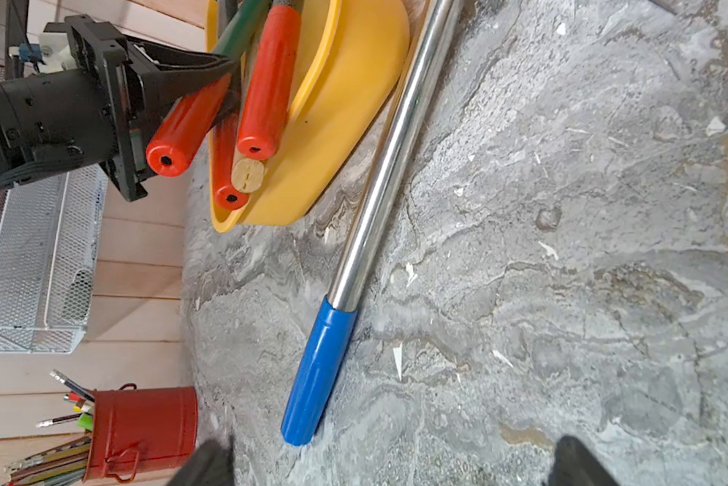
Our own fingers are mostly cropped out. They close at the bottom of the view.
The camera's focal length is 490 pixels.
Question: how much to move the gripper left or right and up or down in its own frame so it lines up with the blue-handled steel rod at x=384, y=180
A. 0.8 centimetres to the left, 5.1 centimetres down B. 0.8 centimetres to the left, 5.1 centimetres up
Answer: A.

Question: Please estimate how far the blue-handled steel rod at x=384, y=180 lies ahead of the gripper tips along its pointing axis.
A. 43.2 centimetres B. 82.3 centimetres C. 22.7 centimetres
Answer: C.

